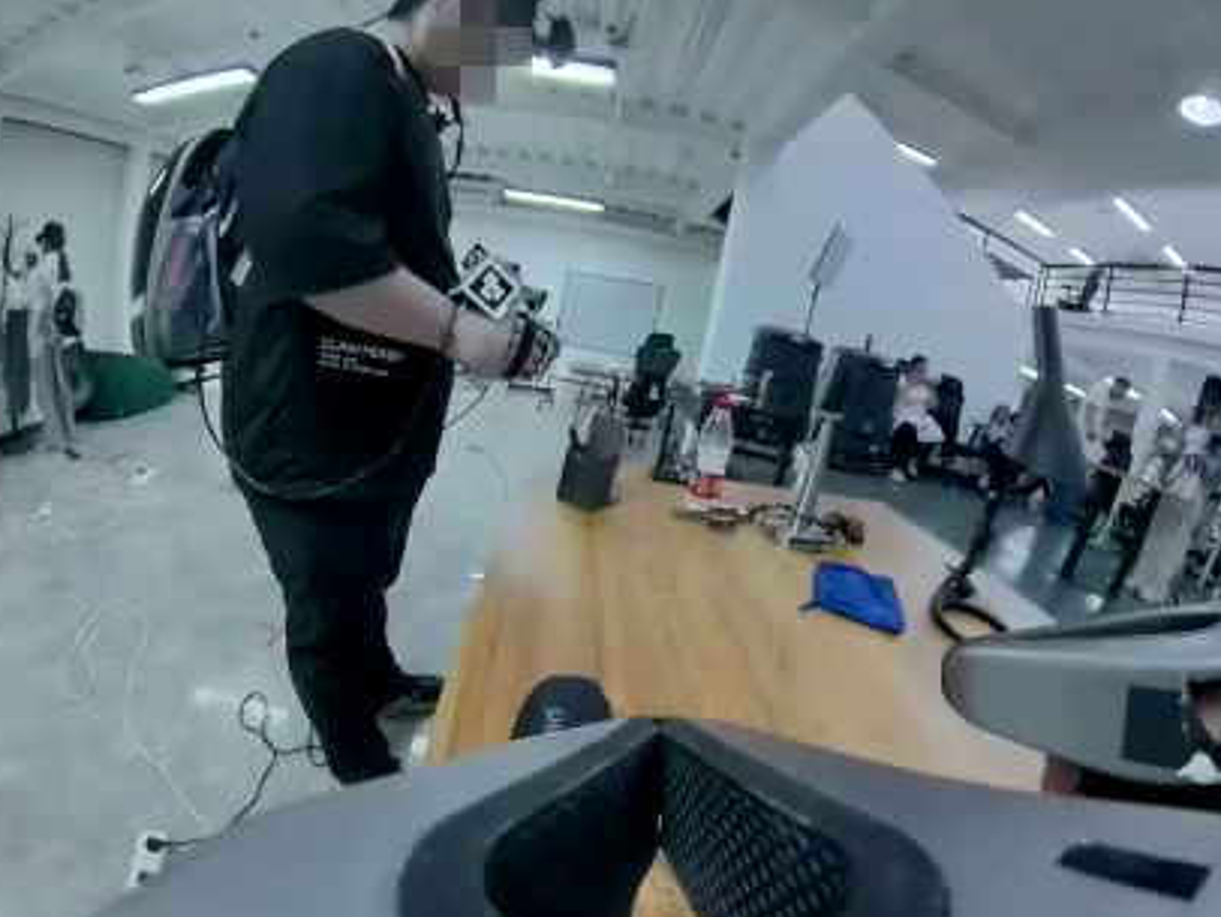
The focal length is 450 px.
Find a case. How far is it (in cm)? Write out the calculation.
Location: (560, 708)
Edge pixels: (519, 712), (604, 692)
Span in pixels = √((604 - 519)² + (712 - 692)²) = 87 px
Physical span ≈ 6.7 cm
Depth = focal length × physical span / span in pixels = 450 × 6.7 / 87 = 34.7 cm
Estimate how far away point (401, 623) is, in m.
1.570
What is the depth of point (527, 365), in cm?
63.5
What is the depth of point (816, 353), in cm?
330.1
